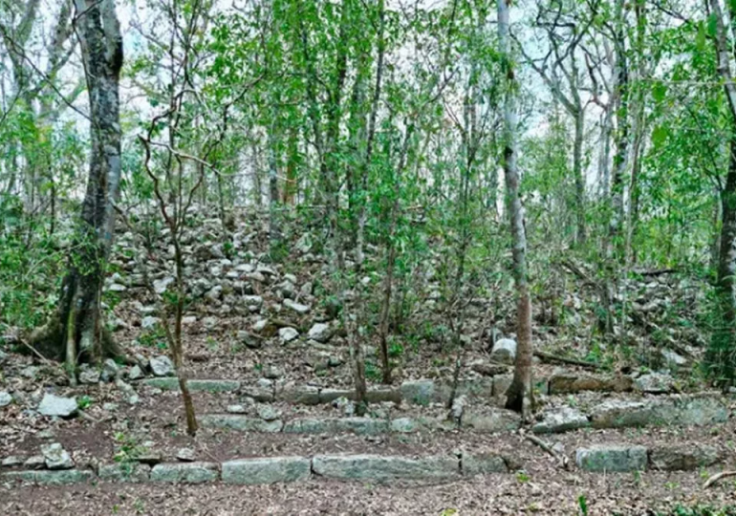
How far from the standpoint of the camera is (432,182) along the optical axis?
5176 mm

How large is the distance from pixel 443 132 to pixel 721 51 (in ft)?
8.60

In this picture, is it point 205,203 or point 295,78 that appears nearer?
point 295,78

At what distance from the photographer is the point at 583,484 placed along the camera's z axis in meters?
3.54

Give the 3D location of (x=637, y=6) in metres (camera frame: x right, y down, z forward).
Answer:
(2.67, -2.50, 5.18)

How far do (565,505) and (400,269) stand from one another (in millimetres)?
2742

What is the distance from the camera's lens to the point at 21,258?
4207 mm

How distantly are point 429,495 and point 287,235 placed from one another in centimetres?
487

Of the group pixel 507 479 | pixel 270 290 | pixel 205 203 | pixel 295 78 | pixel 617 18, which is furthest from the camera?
pixel 205 203

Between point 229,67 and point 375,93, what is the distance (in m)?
1.31

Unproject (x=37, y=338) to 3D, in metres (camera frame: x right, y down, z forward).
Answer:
(-3.10, 0.76, 4.91)

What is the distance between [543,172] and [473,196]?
10.5 ft

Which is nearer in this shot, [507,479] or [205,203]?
[507,479]

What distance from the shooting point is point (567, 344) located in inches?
260

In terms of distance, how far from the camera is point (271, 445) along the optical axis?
409 cm

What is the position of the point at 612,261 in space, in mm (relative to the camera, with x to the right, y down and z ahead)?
(2893, 40, 6188)

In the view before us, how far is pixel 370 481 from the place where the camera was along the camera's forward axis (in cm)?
369

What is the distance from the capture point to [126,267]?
7906 millimetres

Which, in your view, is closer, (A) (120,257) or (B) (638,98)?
(B) (638,98)

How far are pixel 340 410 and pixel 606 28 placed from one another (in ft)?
20.3

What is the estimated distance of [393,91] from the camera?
4680mm

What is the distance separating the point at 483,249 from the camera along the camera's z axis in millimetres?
5035

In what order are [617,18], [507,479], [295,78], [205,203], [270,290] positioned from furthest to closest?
[205,203], [270,290], [617,18], [295,78], [507,479]
